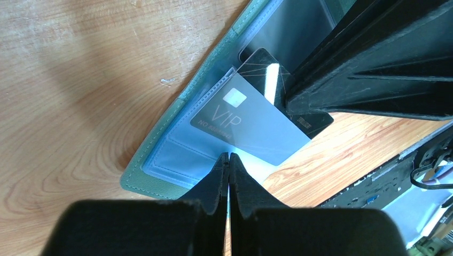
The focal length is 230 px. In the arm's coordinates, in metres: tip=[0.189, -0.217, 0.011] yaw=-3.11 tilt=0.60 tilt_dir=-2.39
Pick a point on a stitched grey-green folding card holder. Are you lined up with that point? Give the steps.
Stitched grey-green folding card holder: pixel (154, 186)
Where the gripper would land if it went straight down: (223, 151)
Offset right in the image ≈ -0.047 m
Offset up in the image ≈ -0.010 m
Image right, in the arm's axes = (cos(yaw), sin(yaw)) = (cos(-3.11), sin(-3.11)) = (-1.000, -0.032)
Image up, in the arm's axes = (-sin(yaw), cos(yaw)) = (0.032, -1.000)
Move = offset right × image right + offset up × image up = -0.047 × (-1.000, -0.032) + (-0.010) × (0.032, -1.000) = (0.047, 0.012) m
New position = tip + move = (0.189, -0.217) + (0.047, 0.012) = (0.236, -0.205) m
Length of the move = √(0.047² + 0.012²) = 0.049 m
Lined up (within 0.02 m)? 0.049 ≥ 0.02, so no
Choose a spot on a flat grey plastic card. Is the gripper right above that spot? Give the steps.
Flat grey plastic card: pixel (251, 128)
Where the gripper would land if it went straight down: (223, 151)
Offset right in the image ≈ 0.012 m
Offset up in the image ≈ 0.022 m
Image right, in the arm's axes = (cos(yaw), sin(yaw)) = (cos(-3.11), sin(-3.11)) = (-1.000, -0.032)
Image up, in the arm's axes = (-sin(yaw), cos(yaw)) = (0.032, -1.000)
Move = offset right × image right + offset up × image up = 0.012 × (-1.000, -0.032) + 0.022 × (0.032, -1.000) = (-0.011, -0.022) m
New position = tip + move = (0.189, -0.217) + (-0.011, -0.022) = (0.178, -0.239) m
Length of the move = √((-0.011)² + (-0.022)²) = 0.025 m
Lined up (within 0.02 m)? 0.025 ≥ 0.02, so no
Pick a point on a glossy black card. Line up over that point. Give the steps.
Glossy black card: pixel (260, 60)
Where the gripper would land if it went straight down: (223, 151)
Offset right in the image ≈ 0.014 m
Offset up in the image ≈ 0.062 m
Image right, in the arm's axes = (cos(yaw), sin(yaw)) = (cos(-3.11), sin(-3.11)) = (-1.000, -0.032)
Image up, in the arm's axes = (-sin(yaw), cos(yaw)) = (0.032, -1.000)
Move = offset right × image right + offset up × image up = 0.014 × (-1.000, -0.032) + 0.062 × (0.032, -1.000) = (-0.012, -0.062) m
New position = tip + move = (0.189, -0.217) + (-0.012, -0.062) = (0.177, -0.279) m
Length of the move = √((-0.012)² + (-0.062)²) = 0.063 m
Lined up to begin with (within 0.02 m)? 0.063 ≥ 0.02, so no
